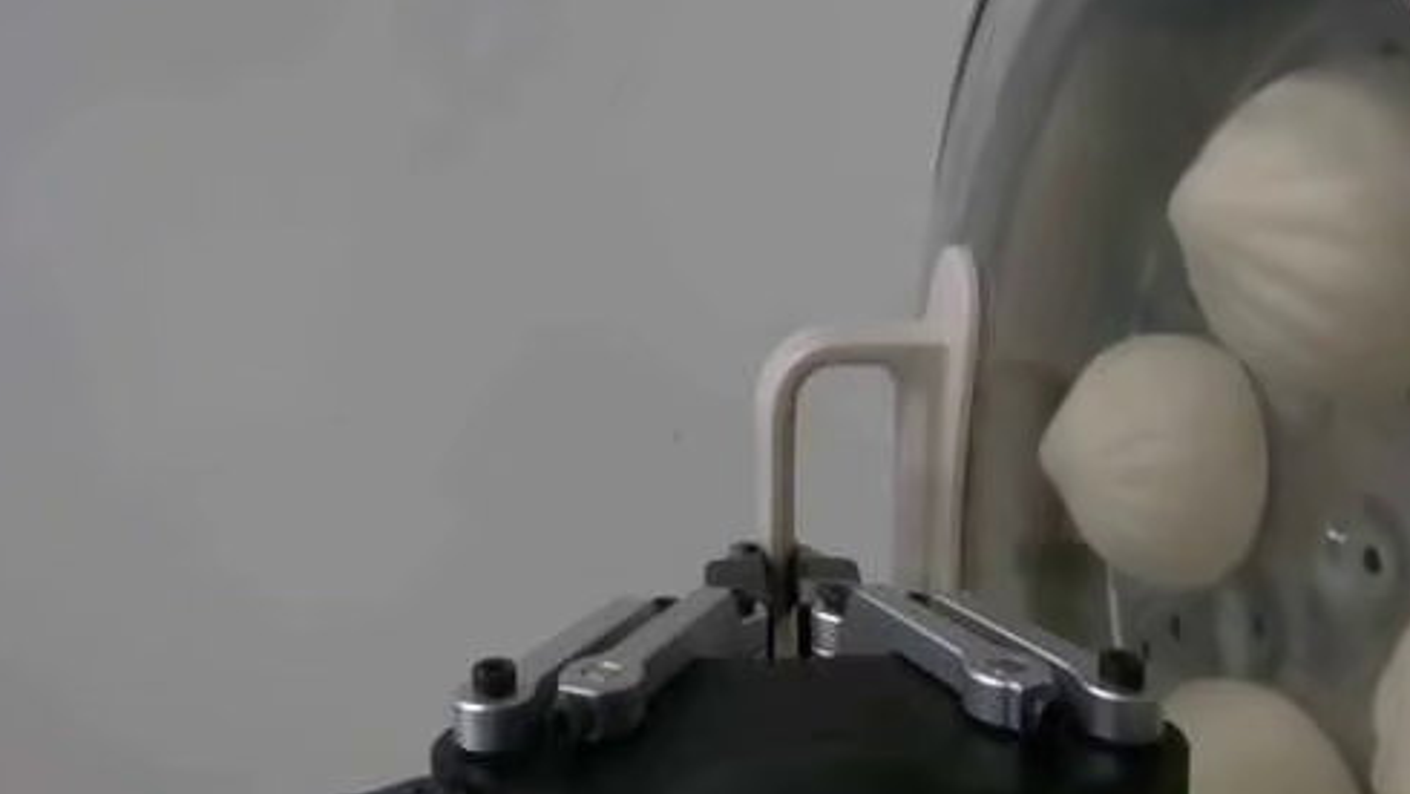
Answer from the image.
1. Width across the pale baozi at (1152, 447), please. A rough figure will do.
Approx. 63 mm
